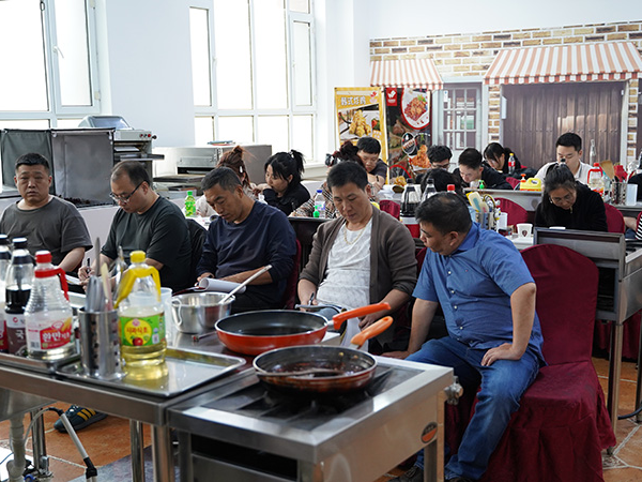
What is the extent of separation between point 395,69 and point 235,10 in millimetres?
2446

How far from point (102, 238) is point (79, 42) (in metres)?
2.25

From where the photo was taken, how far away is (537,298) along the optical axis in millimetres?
3414

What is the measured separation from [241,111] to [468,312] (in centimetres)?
706

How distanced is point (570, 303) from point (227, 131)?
274 inches

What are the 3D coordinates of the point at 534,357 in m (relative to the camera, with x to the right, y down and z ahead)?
(0.88, 0.48, 3.15)

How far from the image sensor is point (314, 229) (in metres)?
4.53

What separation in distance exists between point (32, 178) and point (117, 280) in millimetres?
2546

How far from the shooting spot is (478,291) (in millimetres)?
3171

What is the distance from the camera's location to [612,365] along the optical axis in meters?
3.45

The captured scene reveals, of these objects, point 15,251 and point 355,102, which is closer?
point 15,251

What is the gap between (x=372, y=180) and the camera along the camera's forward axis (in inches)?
288

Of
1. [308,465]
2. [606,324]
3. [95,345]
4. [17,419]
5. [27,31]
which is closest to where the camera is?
[308,465]

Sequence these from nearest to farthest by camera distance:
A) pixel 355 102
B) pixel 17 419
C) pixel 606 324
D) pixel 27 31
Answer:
pixel 17 419
pixel 606 324
pixel 27 31
pixel 355 102

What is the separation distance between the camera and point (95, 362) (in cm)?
197

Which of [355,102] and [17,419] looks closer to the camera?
[17,419]

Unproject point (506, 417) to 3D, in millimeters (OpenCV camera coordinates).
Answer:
(720, 682, 2964)

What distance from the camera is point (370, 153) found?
24.6 ft

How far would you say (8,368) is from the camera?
211 centimetres

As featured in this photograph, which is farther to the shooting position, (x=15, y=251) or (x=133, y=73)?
(x=133, y=73)

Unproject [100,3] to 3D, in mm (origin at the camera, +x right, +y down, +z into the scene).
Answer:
(-2090, -2246, 7420)

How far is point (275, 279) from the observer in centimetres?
387

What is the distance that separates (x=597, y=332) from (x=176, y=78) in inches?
203
